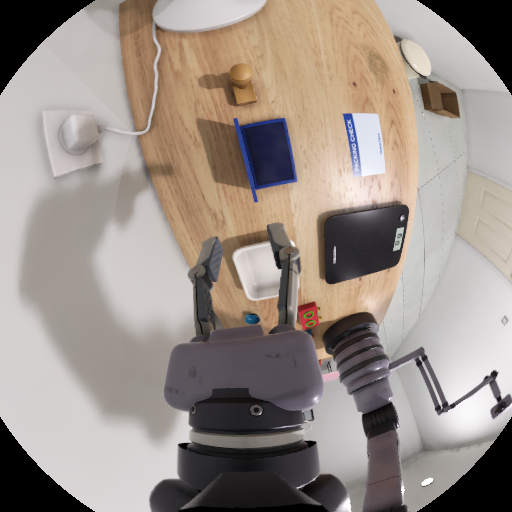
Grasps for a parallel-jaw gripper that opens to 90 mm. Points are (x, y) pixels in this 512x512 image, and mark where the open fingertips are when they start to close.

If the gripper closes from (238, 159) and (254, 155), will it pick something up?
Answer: Yes

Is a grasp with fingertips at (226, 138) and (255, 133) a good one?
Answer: Yes

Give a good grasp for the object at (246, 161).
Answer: [[236, 161], [256, 157]]

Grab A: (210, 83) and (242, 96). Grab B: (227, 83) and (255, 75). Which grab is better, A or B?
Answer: B

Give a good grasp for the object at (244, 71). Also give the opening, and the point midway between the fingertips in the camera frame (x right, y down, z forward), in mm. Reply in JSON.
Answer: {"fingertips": [[223, 81], [259, 78]], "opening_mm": 48, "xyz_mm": [-19, -232, 159]}

